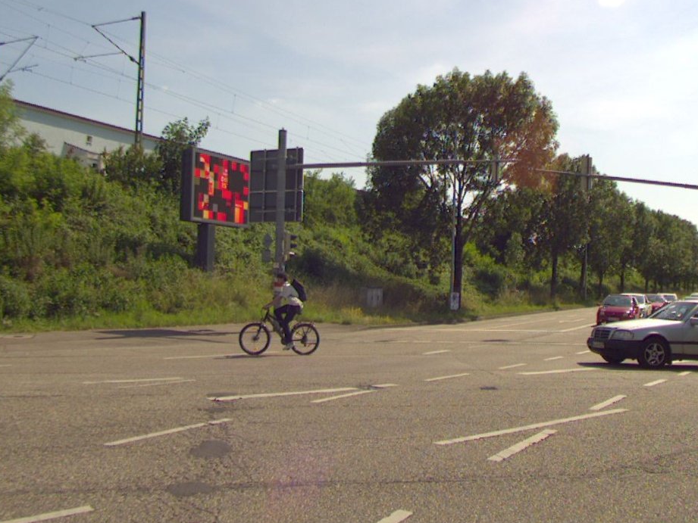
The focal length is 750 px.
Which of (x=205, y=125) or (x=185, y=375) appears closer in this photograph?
(x=185, y=375)

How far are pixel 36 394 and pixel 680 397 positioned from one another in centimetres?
797

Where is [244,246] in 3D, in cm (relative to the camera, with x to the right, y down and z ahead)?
(-493, -70, 3557)

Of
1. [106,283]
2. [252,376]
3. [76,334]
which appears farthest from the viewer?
[106,283]

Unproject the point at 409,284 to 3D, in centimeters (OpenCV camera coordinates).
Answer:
(350, 132, 4339)

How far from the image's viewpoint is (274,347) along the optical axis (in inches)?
748

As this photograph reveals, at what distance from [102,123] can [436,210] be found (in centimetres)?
3771

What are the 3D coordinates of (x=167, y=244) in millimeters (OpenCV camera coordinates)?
(-7255, -681, 30157)

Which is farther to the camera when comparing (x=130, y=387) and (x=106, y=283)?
(x=106, y=283)

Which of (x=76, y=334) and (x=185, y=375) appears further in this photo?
(x=76, y=334)

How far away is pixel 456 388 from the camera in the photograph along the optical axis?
10123 mm

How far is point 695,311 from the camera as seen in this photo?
1495 centimetres

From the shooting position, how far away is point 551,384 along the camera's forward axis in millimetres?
10525

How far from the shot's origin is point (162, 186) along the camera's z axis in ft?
123

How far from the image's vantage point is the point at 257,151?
1014 inches

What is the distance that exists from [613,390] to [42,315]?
18.1m

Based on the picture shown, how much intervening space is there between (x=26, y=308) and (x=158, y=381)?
12810mm

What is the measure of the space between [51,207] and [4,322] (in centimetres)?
753

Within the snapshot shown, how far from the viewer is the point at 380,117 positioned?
42.0 m

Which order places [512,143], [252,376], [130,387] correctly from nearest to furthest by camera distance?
[130,387] → [252,376] → [512,143]

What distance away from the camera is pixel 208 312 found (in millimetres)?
26442

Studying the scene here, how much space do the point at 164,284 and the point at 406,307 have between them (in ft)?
45.1

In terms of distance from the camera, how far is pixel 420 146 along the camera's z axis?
4359 cm
